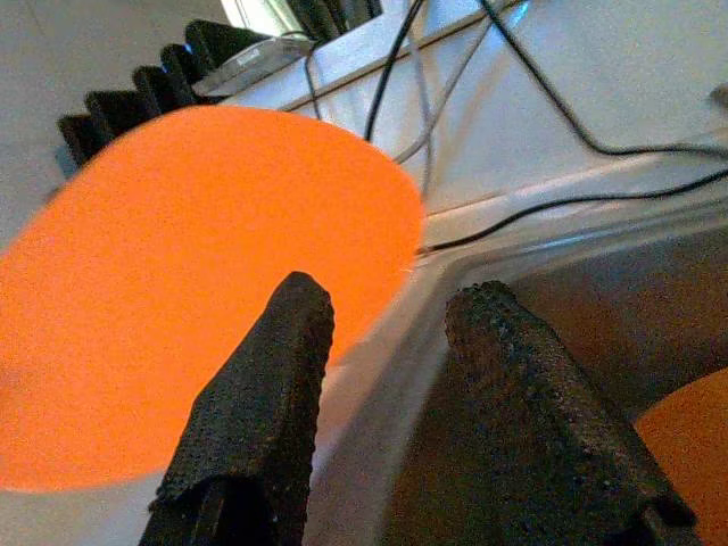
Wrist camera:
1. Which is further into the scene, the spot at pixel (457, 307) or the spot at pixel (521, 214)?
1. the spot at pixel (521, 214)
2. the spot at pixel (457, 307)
1
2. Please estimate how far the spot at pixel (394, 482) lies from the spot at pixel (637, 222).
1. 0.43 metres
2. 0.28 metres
2
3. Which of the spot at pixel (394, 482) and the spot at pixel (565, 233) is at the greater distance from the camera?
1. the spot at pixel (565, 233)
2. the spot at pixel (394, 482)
1
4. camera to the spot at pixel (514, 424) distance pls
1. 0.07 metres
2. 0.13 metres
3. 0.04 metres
1
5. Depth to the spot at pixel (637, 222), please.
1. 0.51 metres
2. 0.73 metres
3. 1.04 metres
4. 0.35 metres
4
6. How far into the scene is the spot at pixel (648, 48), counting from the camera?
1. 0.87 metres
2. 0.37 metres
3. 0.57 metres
2
